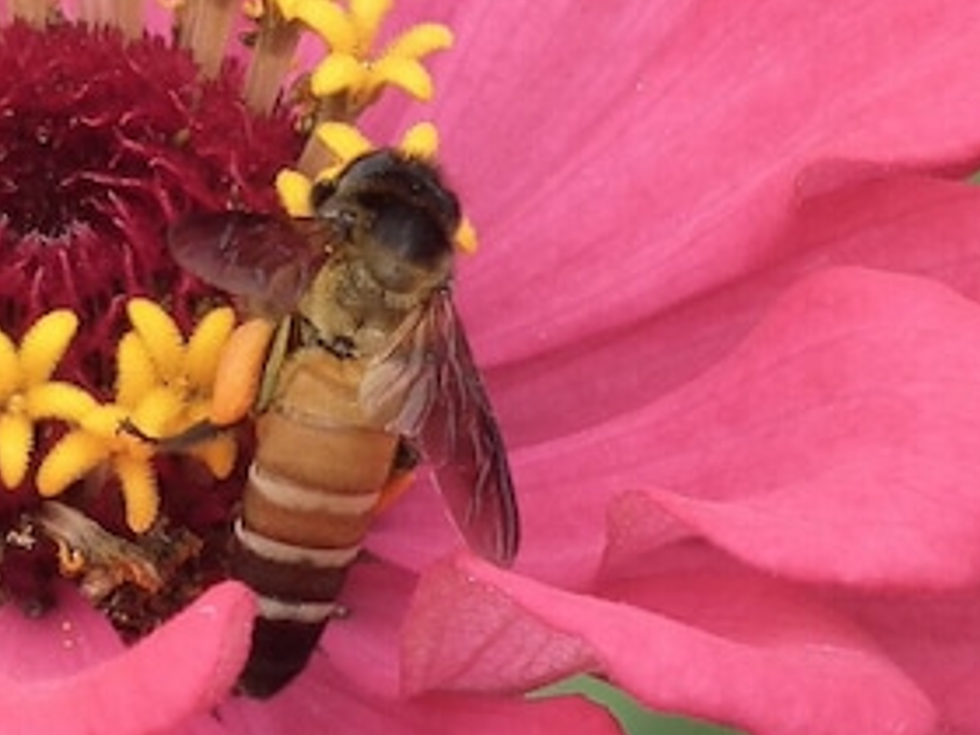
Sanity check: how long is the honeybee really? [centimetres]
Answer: 1.5 centimetres.
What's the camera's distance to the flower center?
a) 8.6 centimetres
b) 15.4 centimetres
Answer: b)
